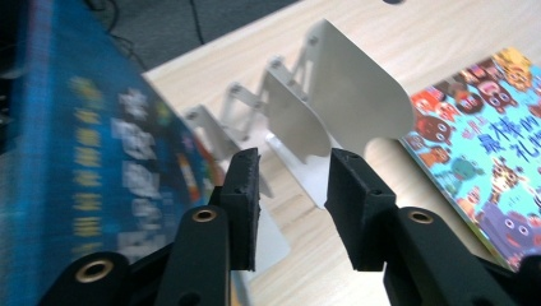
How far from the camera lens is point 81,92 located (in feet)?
0.392

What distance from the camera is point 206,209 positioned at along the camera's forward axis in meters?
0.072

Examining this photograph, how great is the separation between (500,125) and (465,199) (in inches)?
5.22

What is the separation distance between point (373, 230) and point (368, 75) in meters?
0.226

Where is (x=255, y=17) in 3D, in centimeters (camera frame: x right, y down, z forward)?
(-7.5, -69.3, 140.6)

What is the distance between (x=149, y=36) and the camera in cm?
136.6

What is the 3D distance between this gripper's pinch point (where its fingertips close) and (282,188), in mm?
275

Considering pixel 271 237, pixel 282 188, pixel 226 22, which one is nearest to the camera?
pixel 271 237

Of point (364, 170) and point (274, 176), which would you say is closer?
point (364, 170)

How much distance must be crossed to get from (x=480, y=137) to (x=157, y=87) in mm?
487

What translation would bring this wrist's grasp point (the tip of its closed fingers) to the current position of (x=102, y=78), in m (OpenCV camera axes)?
(-0.094, -0.045, 0.025)

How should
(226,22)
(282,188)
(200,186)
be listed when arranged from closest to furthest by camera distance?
(200,186) < (282,188) < (226,22)

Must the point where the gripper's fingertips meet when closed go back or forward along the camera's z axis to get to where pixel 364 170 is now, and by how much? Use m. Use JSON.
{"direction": "back", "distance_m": 0.027}

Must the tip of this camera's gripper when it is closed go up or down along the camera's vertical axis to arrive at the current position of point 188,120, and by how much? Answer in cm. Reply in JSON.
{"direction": "up", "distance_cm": 3.9}

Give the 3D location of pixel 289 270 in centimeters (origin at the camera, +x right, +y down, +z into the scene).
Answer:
(2.3, 14.6, 34.3)

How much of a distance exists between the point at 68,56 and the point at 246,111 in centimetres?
32.3

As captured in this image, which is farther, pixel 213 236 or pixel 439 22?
pixel 439 22

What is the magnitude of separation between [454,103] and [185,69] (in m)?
0.422

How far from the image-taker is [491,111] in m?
0.392

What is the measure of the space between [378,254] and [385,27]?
0.529 m

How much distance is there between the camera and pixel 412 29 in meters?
0.501

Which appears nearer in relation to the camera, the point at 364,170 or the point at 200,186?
the point at 364,170

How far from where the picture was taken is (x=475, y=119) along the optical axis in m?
0.386

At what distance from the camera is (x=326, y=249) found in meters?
0.353

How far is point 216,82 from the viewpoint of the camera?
45.8cm

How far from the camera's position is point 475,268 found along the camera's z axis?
5.2 cm

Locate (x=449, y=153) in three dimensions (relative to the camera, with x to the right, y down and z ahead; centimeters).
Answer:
(23.7, 0.1, 36.4)
